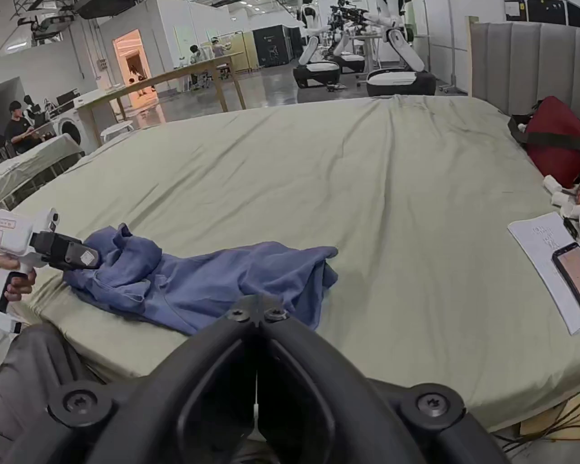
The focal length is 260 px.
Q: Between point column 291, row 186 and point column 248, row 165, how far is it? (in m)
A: ~0.165 metres.
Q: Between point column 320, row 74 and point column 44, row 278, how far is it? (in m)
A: ~3.854 metres.
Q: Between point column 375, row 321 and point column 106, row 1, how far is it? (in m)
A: ~7.930 metres.
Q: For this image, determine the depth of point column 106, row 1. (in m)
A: ~3.338 metres.
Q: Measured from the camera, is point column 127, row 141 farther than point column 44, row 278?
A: Yes.
